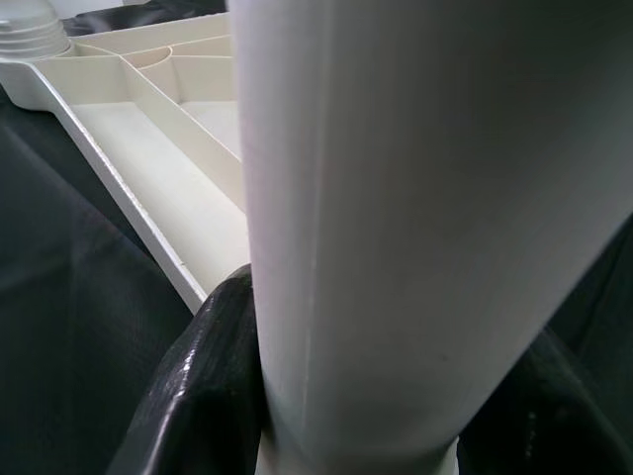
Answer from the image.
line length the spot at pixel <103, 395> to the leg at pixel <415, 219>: 13.4 centimetres
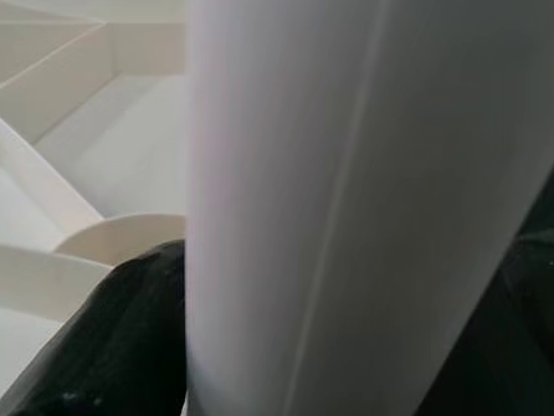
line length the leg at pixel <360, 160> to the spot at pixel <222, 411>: 4.0 centimetres
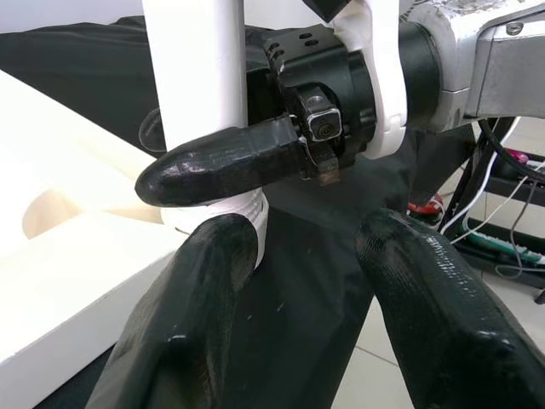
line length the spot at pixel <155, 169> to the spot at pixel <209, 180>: 2.3 centimetres
